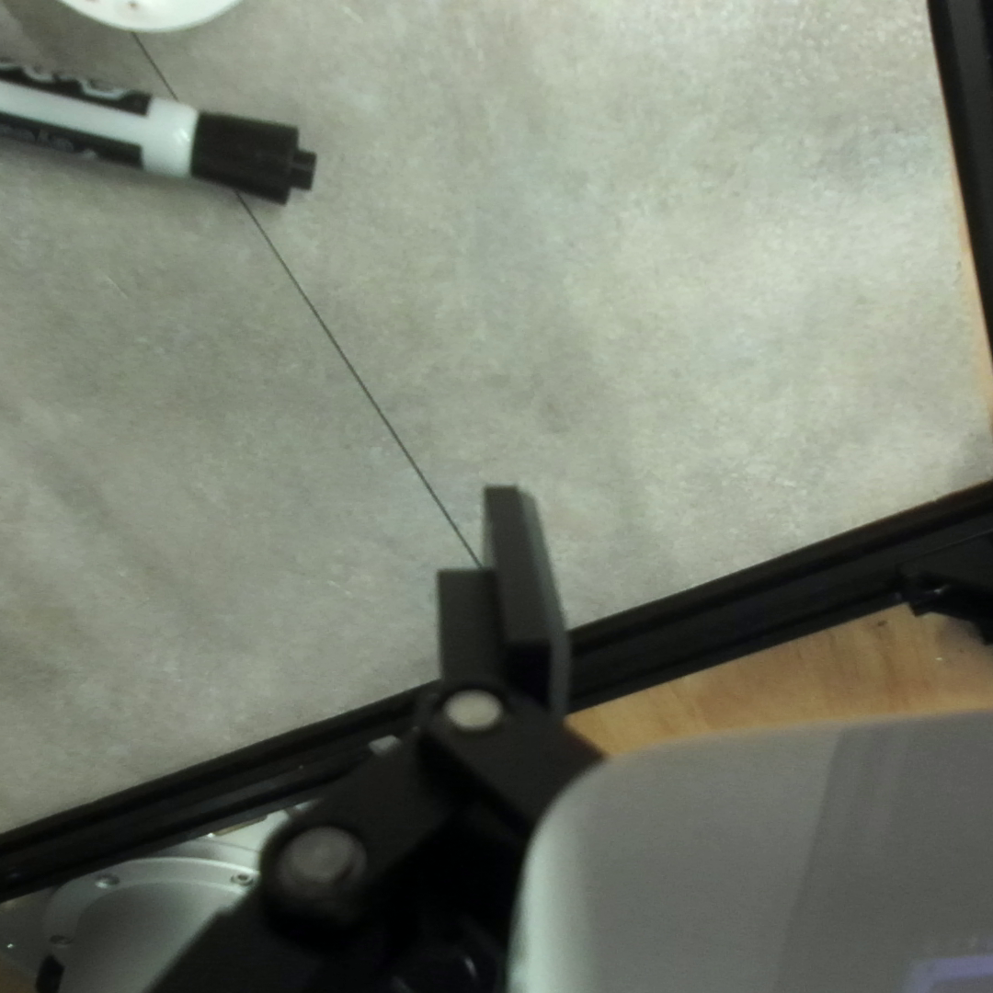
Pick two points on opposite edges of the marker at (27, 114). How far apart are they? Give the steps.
True size ≈ 1.6 cm
Edge pixels: (21, 141), (39, 69)
Size in the image = sqrt((39 - 21)^2 + (141 - 69)^2) = 74 px
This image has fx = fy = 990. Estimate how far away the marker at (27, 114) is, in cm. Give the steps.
Distance = focal length * true size / size in the image = 990 * 1.6 / 74 = 21.4 cm
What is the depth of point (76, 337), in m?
0.269
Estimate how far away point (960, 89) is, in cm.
23.6
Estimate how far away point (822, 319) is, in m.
0.270
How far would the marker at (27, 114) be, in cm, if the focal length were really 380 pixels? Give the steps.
Distance = focal length * true size / size in the image = 380 * 1.6 / 74 = 8.2 cm
